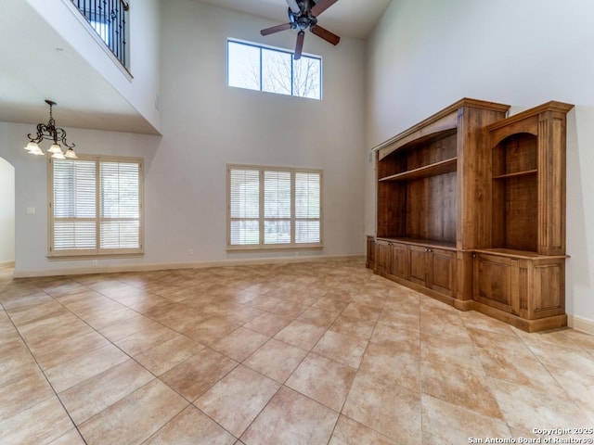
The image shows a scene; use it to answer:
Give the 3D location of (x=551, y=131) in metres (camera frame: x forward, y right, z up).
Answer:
(2.53, 2.66, 0.95)

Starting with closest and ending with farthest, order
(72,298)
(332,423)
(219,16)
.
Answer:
(332,423)
(72,298)
(219,16)

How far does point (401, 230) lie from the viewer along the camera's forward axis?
5164 mm

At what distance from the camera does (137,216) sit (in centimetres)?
529

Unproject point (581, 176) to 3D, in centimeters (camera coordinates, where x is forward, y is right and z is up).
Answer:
(249, 293, 47)

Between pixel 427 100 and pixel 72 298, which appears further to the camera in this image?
pixel 427 100

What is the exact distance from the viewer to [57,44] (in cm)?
246

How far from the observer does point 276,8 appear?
220 inches

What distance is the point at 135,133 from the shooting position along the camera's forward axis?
17.1 feet

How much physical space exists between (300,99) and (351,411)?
645 centimetres

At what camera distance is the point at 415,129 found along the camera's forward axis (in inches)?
155

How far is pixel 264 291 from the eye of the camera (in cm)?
387

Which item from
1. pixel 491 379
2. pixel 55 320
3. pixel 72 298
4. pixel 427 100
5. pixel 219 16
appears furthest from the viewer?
pixel 219 16

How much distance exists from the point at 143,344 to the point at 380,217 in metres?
4.44

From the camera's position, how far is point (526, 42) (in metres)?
2.95

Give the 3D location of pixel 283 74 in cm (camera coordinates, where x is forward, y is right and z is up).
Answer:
(621, -35, 380)

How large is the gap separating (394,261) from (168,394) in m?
3.83

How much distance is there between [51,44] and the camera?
96.9 inches

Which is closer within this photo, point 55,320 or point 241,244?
point 55,320

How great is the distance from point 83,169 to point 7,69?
2431mm

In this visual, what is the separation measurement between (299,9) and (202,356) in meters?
4.86

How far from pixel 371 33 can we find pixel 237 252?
6.70 metres

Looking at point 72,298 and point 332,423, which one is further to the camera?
point 72,298
